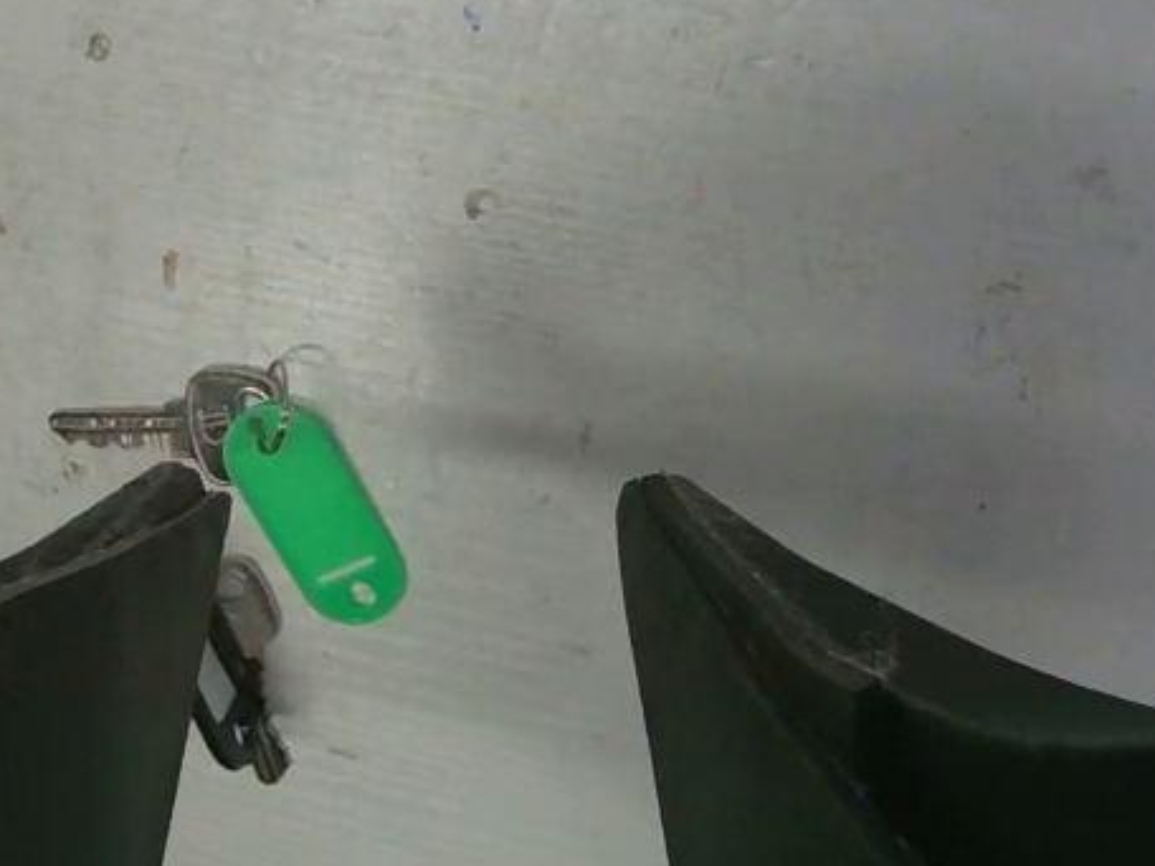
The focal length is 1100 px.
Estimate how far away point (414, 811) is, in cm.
23.1
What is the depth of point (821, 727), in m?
0.07
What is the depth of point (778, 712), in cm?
7.8
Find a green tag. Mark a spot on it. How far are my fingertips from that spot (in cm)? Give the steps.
Where the fingertips would meet: pixel (412, 480), depth: about 14.9 cm
Green tag: pixel (290, 472), depth: about 21.3 cm
Ahead = object depth - fingertip depth = 21.3 - 14.9 = 6.4 cm
Right of the fingertips: about -2.5 cm
Down from the fingertips: about 0.6 cm
Total distance = sqrt(ahead^2 + right^2 + down^2) = sqrt(6.4^2 + (-2.5)^2 + 0.6^2) = 6.9 cm
